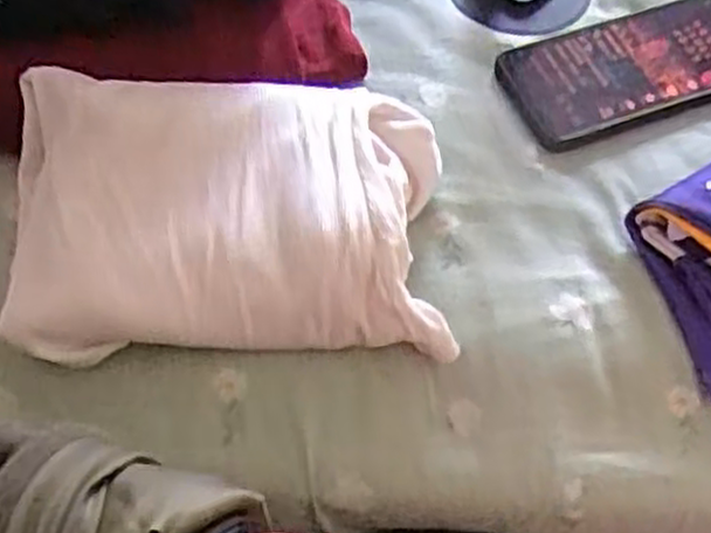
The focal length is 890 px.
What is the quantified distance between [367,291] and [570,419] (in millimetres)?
117

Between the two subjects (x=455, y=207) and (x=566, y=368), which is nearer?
(x=566, y=368)

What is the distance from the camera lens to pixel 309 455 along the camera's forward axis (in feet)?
1.40

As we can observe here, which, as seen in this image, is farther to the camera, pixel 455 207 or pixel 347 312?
pixel 455 207

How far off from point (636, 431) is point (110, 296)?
256mm

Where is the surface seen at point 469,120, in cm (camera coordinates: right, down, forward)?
(6.5, -8.3, 50.7)

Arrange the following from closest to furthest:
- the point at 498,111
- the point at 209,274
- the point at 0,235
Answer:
the point at 209,274 < the point at 0,235 < the point at 498,111

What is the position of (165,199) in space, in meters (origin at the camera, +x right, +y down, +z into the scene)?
(-0.087, -0.031, 0.415)

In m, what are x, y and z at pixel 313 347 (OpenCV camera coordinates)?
(-0.020, 0.039, 0.422)

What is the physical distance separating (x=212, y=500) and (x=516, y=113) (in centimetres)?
32.2

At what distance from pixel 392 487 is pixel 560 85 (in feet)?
0.84

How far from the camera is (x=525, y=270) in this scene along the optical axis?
456 mm

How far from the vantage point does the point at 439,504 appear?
42.4 centimetres

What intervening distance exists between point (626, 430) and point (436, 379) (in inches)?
3.78

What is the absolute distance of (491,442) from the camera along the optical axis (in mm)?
417

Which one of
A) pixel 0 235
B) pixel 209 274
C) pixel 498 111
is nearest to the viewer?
pixel 209 274

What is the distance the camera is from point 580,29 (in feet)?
1.85

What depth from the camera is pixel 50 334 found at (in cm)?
40.6

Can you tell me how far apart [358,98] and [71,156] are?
146 mm

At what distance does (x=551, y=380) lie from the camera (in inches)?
16.84

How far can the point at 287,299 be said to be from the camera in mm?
408

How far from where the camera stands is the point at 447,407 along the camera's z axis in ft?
1.39

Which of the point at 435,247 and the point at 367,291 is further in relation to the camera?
the point at 435,247
